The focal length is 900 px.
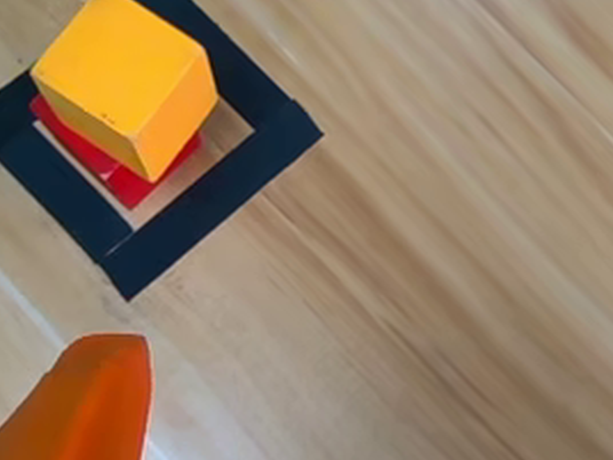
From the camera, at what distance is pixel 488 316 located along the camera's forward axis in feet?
1.137

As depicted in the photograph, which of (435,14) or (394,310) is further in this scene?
(435,14)

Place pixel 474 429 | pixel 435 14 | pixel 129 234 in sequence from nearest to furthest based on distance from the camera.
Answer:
pixel 474 429 < pixel 129 234 < pixel 435 14

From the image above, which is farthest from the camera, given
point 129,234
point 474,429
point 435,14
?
point 435,14

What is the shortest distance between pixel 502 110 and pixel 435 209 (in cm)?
5.1

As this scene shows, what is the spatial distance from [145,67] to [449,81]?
0.138 m

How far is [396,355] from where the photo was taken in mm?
343

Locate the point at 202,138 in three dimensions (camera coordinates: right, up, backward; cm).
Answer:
(-4.1, 3.6, -36.9)

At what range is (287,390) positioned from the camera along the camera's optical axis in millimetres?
341

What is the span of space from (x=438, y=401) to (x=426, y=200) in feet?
0.264

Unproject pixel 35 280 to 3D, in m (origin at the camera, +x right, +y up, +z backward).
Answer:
(-0.104, -0.020, -0.355)

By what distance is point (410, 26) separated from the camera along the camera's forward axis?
381 mm

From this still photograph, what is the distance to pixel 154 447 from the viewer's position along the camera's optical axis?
0.336 m

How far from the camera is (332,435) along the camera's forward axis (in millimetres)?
335

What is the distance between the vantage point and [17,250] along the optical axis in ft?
1.175

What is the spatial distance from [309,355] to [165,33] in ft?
0.424

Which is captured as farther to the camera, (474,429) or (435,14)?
(435,14)

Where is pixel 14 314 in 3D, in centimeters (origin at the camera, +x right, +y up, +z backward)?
(-11.1, -3.3, -35.1)

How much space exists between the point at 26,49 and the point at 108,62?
10.6cm

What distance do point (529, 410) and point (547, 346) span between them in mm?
26

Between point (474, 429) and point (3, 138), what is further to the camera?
point (3, 138)

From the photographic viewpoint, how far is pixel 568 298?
0.348 meters

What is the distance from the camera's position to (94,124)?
11.78 inches
